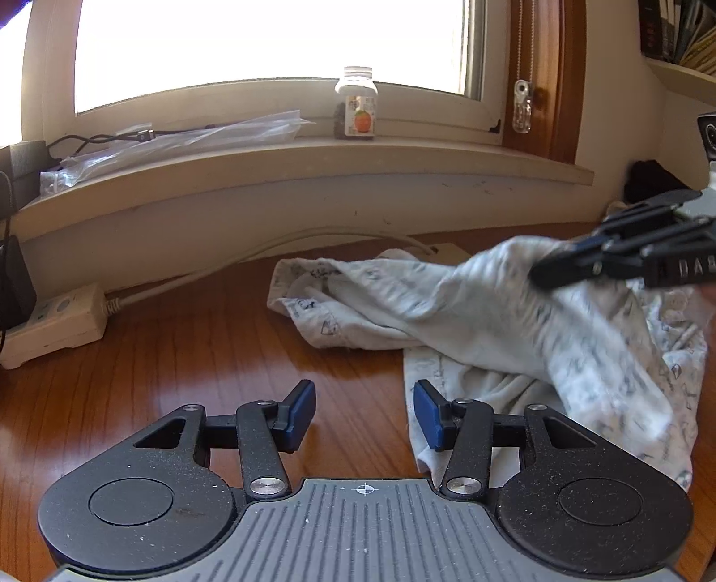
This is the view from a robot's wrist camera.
quick q: the spot at pixel (x=545, y=454) farther from cam than the spot at pixel (x=318, y=346)?
[A] Yes [B] No

B

please estimate depth for the spot at pixel (x=404, y=565)
[A] 1.6 in [B] 7.1 in [C] 3.3 in

A

From this vantage point, how far off is the spot at pixel (x=449, y=440)?
[A] 2.0 in [B] 1.1 in [C] 3.7 in [D] 0.6 in

C

Looking at this photo, what's the depth of the spot at pixel (x=264, y=475)?
[A] 4.9 in [B] 18.6 in [C] 2.5 in [D] 9.5 in

C

Measure the spot at pixel (x=318, y=346) to the spot at pixel (x=404, y=565), straight line.
[A] 4.5 in [B] 6.9 in

B

Give me the depth of the spot at pixel (x=165, y=447).
[A] 1.5 in [B] 0.4 in [C] 2.9 in [D] 0.7 in

C

Range to the spot at pixel (x=397, y=484)?
[A] 2.4 in [B] 5.1 in [C] 1.1 in [D] 0.5 in

A

